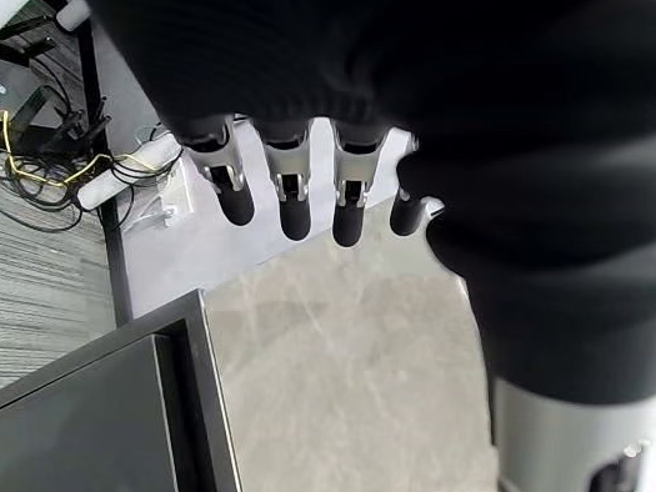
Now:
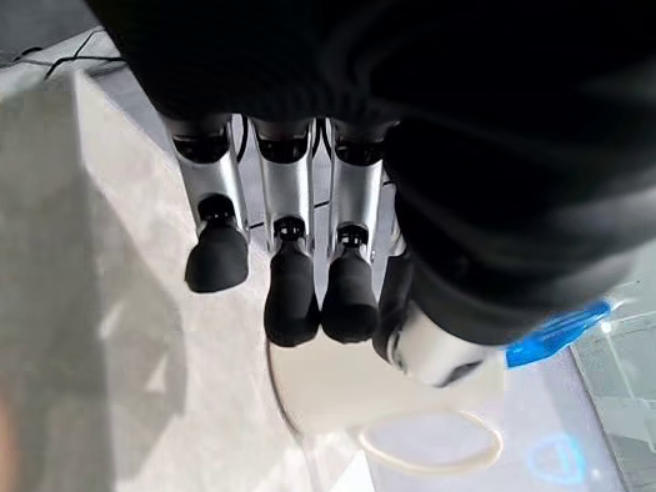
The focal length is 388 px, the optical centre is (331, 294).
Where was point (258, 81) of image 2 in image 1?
on the gripper
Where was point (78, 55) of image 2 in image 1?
hidden
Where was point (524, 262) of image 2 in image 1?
on the gripper
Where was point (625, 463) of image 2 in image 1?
out of view
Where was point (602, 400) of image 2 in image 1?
out of view
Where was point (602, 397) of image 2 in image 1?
out of view
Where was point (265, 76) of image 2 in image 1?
on the gripper
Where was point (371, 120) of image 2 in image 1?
on the gripper
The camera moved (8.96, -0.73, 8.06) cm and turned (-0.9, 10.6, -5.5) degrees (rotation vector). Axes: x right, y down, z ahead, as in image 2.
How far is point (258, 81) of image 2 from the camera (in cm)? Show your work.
Same point in image 1: it moves with the camera, so can't triangulate
Estimated depth ≈ 7.0 cm
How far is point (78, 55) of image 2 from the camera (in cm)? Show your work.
Same point in image 1: hidden, so can't triangulate
Estimated depth ≈ 70.1 cm
